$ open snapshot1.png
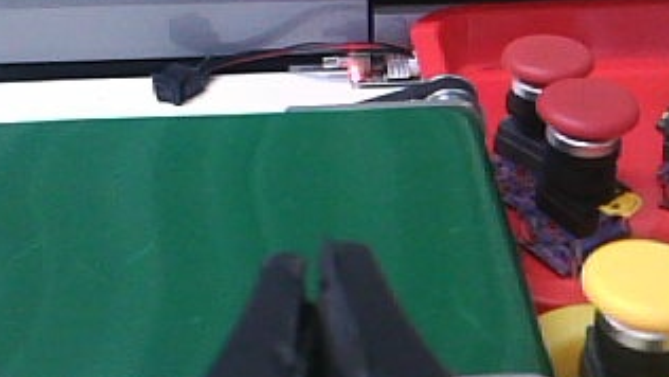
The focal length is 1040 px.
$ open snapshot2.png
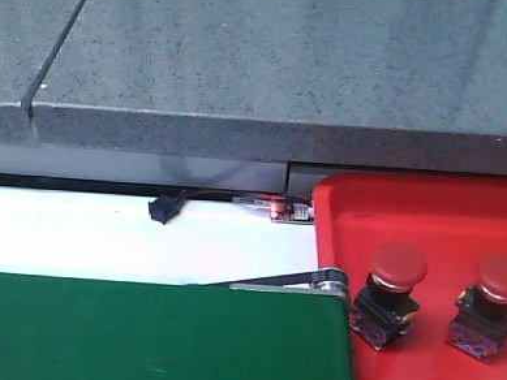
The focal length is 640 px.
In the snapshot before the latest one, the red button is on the right.
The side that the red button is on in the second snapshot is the right.
